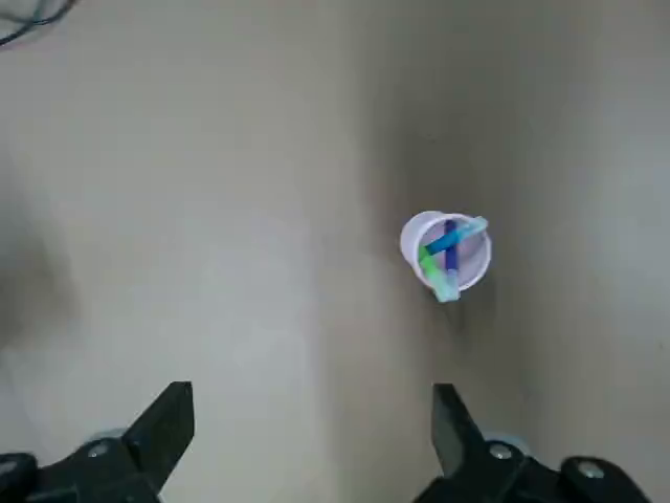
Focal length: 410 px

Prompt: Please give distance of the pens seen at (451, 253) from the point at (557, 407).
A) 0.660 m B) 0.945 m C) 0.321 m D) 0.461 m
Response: C

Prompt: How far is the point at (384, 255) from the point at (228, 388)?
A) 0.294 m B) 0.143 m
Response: A

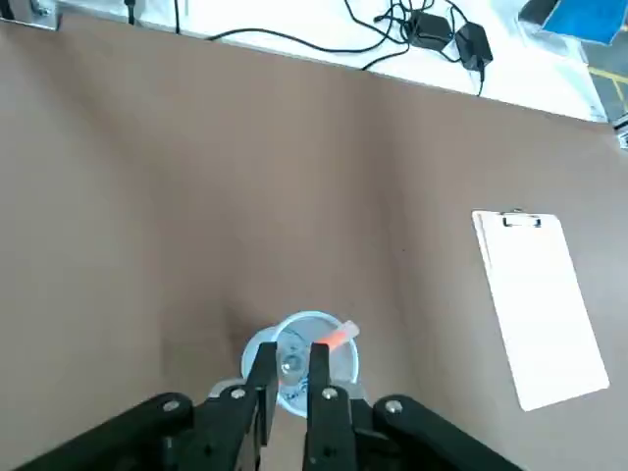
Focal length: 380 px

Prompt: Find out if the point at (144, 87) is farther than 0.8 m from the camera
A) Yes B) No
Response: B

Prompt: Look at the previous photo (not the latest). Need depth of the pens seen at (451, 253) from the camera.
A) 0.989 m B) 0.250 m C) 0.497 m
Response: C

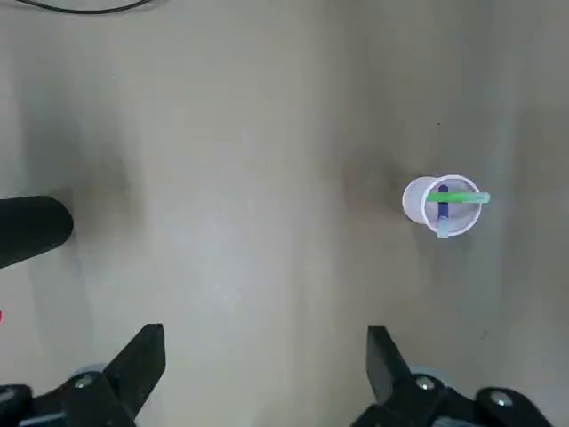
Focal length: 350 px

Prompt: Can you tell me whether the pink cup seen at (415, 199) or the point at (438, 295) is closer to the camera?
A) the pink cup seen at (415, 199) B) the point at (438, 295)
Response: A

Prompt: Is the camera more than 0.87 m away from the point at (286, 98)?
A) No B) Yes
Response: A

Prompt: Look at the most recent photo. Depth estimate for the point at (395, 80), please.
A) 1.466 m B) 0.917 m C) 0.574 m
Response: C

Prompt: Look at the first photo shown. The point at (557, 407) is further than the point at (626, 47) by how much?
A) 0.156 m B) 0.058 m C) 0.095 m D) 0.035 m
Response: C

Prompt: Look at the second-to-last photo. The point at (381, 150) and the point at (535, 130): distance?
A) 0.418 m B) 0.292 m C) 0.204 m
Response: A

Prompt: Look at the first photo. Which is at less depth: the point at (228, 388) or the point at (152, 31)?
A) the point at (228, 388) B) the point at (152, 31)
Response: B

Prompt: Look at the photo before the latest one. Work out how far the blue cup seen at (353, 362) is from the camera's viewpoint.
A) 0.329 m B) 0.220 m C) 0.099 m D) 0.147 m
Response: A

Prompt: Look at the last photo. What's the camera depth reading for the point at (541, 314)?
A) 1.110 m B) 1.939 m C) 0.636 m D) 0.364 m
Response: C

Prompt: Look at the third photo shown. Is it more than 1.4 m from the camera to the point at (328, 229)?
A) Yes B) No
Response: B

